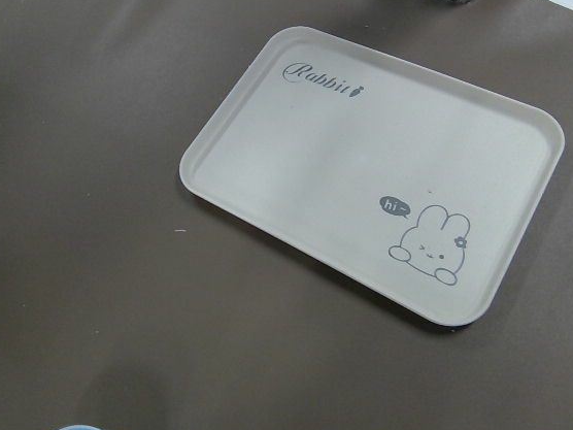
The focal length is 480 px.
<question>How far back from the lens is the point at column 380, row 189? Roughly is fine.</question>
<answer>0.43 m</answer>
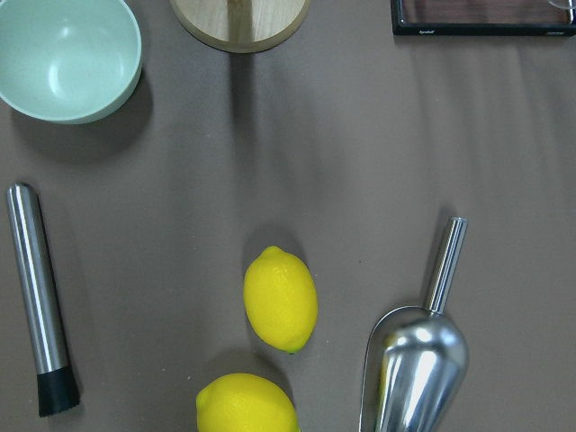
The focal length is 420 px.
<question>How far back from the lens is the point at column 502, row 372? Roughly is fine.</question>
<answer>0.41 m</answer>
